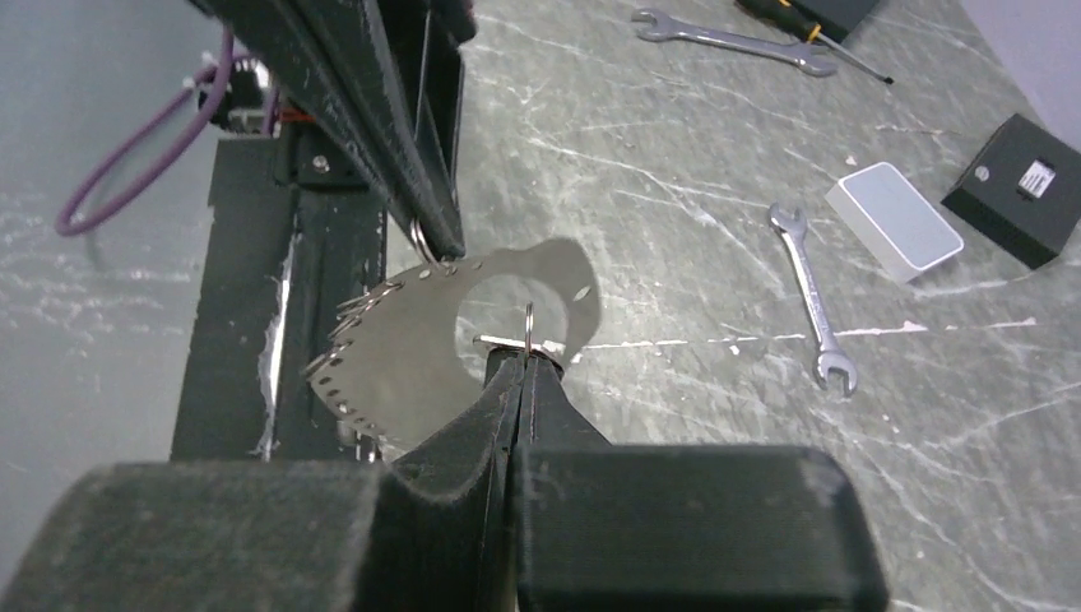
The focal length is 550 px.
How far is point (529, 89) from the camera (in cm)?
51.2
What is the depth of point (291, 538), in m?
0.031
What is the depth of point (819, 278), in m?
0.459
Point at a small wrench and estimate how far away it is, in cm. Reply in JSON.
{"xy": [789, 223], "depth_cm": 47.7}
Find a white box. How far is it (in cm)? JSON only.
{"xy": [910, 239], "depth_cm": 46.8}
